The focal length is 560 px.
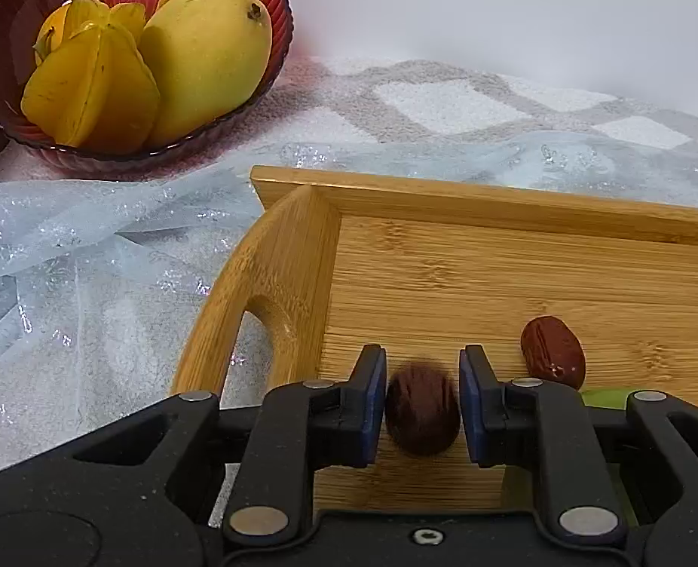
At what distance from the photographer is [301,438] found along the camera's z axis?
0.279 ft

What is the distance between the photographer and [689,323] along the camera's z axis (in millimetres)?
214

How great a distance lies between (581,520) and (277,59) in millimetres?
323

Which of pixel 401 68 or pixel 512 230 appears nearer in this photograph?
pixel 512 230

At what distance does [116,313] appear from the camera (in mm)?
218

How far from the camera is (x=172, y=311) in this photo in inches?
8.71

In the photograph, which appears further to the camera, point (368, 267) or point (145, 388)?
point (368, 267)

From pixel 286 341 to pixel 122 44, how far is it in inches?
6.52

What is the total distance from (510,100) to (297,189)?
251 mm

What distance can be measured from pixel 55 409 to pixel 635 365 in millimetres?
223

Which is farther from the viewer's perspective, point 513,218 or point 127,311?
point 513,218

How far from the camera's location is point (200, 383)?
0.154 m

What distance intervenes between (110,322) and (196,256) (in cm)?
4.8

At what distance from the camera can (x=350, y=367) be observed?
20.1 centimetres

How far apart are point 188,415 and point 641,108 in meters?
0.488

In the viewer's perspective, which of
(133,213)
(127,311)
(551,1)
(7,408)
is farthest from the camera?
(551,1)

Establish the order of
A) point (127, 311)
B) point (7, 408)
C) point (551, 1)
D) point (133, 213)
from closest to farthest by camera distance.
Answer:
1. point (7, 408)
2. point (127, 311)
3. point (133, 213)
4. point (551, 1)

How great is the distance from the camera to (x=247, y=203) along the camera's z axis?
9.99 inches

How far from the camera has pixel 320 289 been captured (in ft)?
0.731

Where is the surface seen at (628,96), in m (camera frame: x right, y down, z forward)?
(0.262, -0.175, 0.464)

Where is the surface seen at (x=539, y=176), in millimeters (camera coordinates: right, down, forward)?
(111, -62, 312)

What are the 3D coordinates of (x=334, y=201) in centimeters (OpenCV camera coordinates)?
(-0.7, -3.7, 25.4)

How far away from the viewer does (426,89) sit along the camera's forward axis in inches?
16.15
